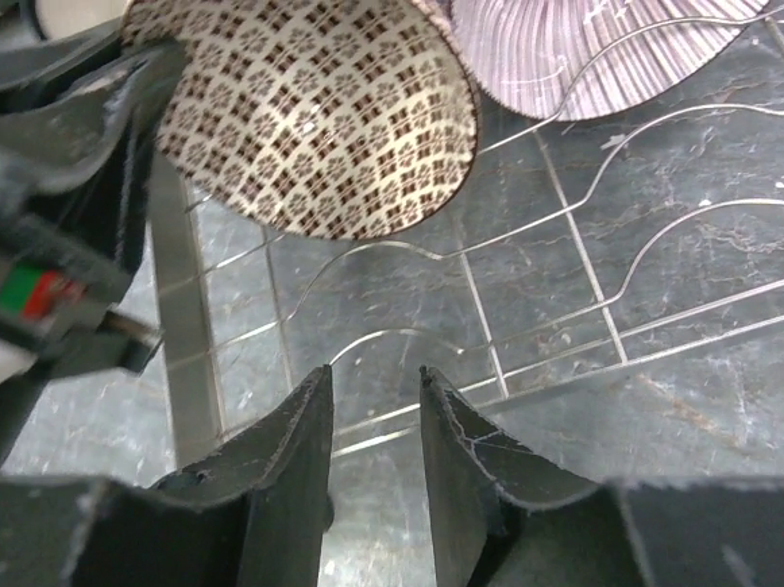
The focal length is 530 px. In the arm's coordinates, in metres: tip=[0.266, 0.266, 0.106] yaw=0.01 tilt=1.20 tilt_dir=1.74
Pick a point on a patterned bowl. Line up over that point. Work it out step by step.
Patterned bowl: pixel (323, 115)
Spot straight below the gripper: (458, 418)
Offset right in the picture: about -0.035 m
Offset up in the picture: about 0.120 m
Picture right, in the arm's axes = (cos(yaw), sin(yaw)) = (cos(0.01), sin(0.01)) = (1.000, 0.010)
Picture up, in the arm's axes = (-sin(yaw), cos(yaw)) = (-0.010, 1.000)
Move = offset right * picture right + offset up * picture up = -0.035 * (1.000, 0.010) + 0.120 * (-0.010, 1.000) = (-0.036, 0.120) m
Goal = tip + move = (0.266, 0.266) + (-0.036, 0.120) = (0.230, 0.386) m
Distance to move = sqrt((-0.036)^2 + 0.120^2) = 0.125 m
Lined up to begin with (within 0.02 m)? 0.125 >= 0.02, so no
